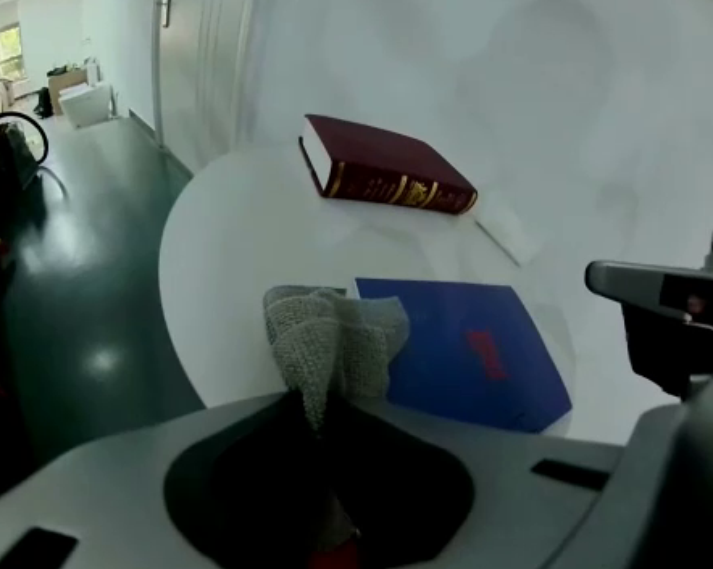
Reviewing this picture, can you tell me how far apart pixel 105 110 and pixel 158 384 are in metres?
3.328

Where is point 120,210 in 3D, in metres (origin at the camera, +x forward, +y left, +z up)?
(0.909, 1.267, 0.401)

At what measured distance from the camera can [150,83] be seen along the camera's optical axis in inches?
37.08

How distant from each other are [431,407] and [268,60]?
3.067ft

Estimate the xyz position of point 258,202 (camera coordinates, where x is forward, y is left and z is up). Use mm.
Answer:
(216, 93, 81)

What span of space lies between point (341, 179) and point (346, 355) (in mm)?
189

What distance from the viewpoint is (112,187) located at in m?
0.957

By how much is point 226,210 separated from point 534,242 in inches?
16.50

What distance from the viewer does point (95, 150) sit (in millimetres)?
1071

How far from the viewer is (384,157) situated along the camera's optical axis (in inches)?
10.75

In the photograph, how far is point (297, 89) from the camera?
57.6 cm

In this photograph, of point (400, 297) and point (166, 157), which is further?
point (166, 157)

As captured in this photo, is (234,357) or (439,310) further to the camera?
(439,310)

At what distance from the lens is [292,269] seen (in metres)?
0.183

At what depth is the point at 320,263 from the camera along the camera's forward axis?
197 mm

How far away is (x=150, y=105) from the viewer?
108.2cm

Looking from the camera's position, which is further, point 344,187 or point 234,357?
point 344,187
